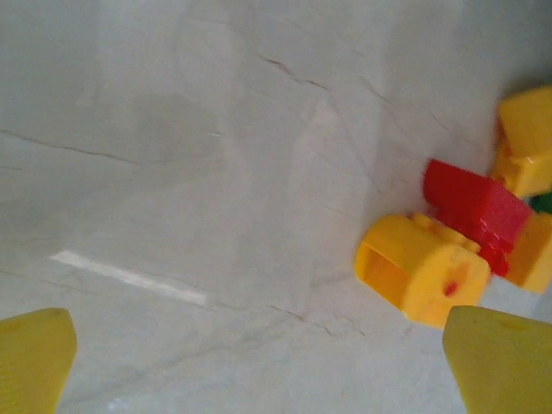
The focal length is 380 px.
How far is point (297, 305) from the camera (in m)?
0.168
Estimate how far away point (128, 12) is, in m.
0.097
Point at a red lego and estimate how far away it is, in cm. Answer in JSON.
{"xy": [473, 205], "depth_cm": 15.9}
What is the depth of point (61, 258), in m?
0.111
